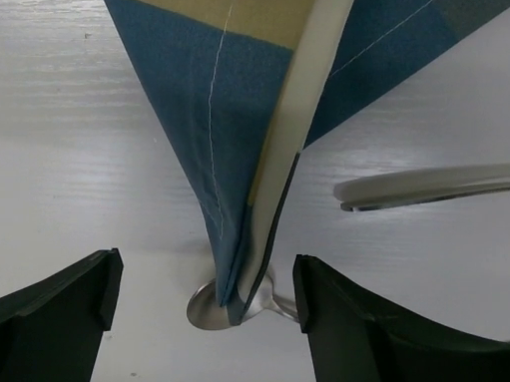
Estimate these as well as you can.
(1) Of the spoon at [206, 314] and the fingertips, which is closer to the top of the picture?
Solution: the fingertips
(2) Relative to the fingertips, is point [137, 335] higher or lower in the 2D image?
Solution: lower
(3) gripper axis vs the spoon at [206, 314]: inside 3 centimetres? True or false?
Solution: false
